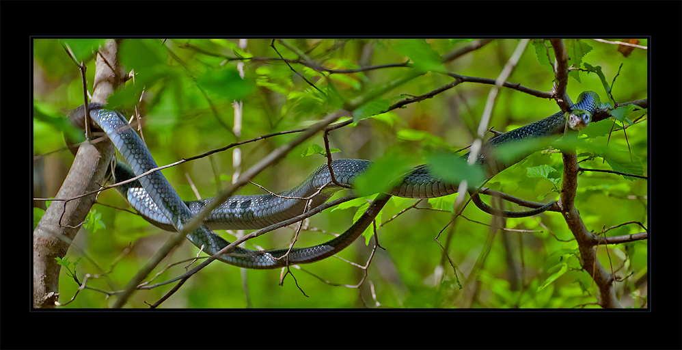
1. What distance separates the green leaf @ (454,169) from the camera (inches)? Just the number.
22.8
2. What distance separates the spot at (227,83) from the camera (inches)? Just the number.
27.3
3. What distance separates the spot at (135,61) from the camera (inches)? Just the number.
25.2
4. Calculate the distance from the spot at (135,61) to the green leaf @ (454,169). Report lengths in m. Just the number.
0.389
